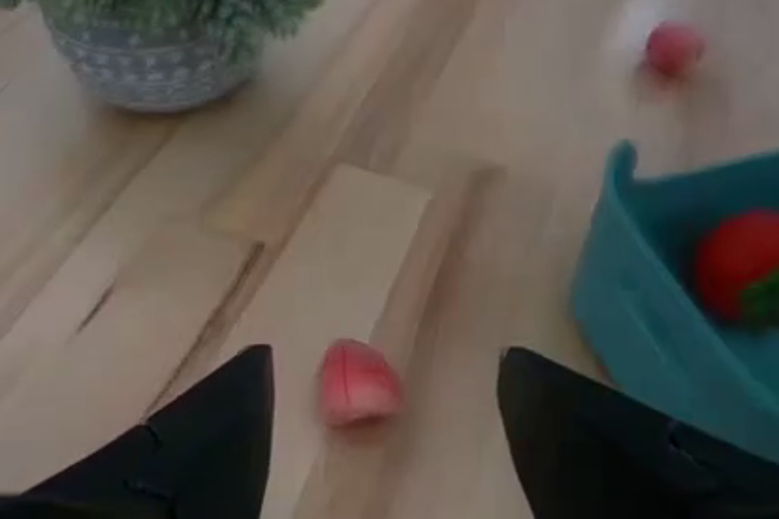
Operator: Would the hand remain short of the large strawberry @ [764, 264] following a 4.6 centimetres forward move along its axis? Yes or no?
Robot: yes
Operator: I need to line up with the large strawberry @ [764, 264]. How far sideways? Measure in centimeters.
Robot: Should be 12.9 centimetres right.
